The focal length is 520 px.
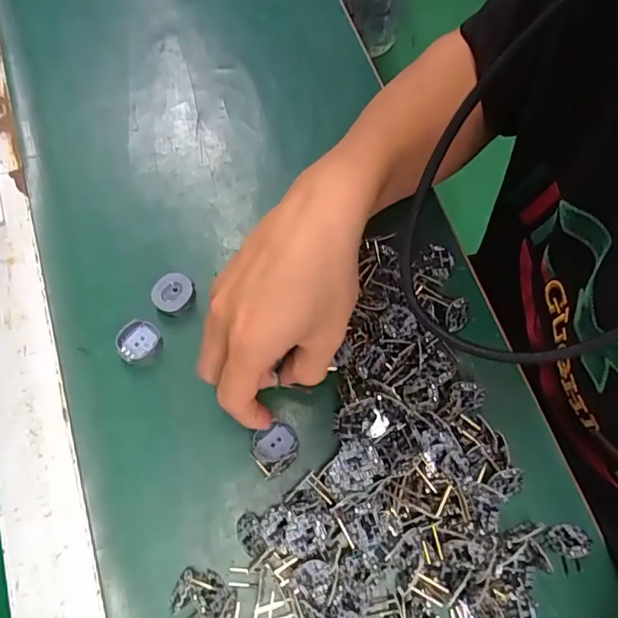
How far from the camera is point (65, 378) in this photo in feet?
1.115

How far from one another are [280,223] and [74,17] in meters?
0.359

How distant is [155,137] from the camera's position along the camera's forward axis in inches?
16.18

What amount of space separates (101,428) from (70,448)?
23mm

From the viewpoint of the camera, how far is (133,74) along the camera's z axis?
42.3 cm

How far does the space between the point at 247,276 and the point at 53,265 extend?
182 mm

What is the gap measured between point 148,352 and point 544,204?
0.280 m

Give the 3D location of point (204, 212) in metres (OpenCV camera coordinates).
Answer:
(-0.079, -0.073, 0.390)

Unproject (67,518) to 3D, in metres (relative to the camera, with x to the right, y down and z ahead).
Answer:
(-0.146, 0.127, 0.311)

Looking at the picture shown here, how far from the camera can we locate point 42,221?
37.7cm

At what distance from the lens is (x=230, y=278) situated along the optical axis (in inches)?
10.80

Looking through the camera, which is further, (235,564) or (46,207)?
(46,207)

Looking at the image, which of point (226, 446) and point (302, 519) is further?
point (226, 446)

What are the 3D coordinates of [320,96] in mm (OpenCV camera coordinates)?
(10, -179, 434)

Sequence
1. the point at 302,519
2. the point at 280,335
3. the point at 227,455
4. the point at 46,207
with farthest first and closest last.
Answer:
1. the point at 46,207
2. the point at 227,455
3. the point at 302,519
4. the point at 280,335

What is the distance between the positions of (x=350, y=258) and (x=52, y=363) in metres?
0.215

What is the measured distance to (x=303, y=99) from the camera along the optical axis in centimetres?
43.1

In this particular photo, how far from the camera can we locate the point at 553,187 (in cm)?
32.8

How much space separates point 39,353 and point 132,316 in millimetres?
64

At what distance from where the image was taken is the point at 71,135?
0.414 meters

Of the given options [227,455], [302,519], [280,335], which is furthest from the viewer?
[227,455]

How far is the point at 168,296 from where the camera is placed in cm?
35.0

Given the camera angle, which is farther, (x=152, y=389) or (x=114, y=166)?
(x=114, y=166)
